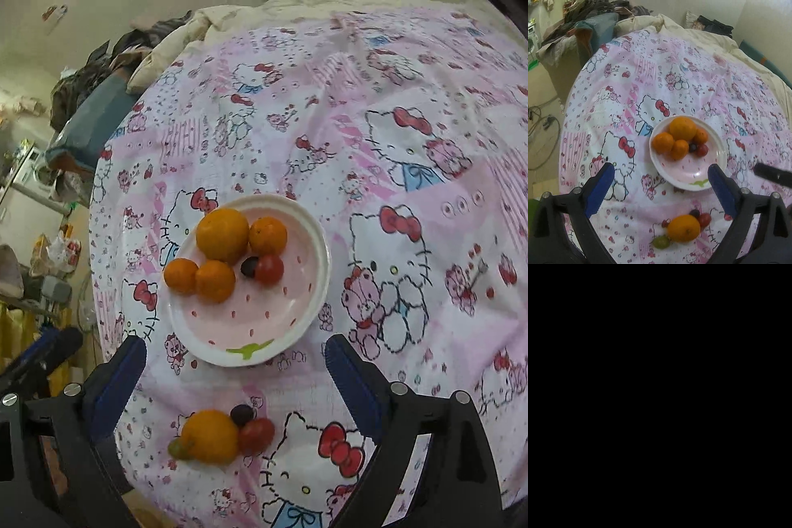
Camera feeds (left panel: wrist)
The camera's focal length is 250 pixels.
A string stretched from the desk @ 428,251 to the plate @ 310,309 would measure 126mm.
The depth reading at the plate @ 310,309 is 222mm.
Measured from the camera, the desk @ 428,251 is 199mm away.
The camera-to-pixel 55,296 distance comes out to 1342mm.
